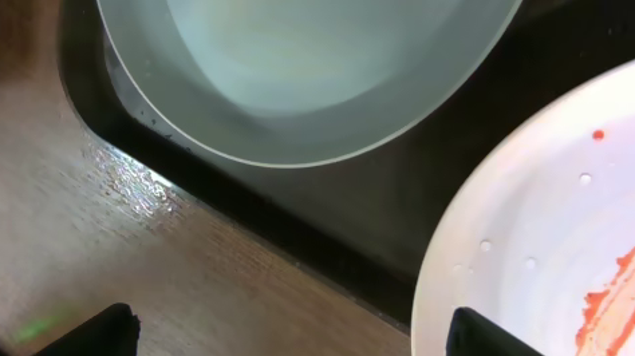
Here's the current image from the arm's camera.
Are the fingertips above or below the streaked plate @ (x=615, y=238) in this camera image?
Below
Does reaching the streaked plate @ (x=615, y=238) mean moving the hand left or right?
Right
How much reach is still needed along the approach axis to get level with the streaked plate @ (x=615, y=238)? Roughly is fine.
5cm
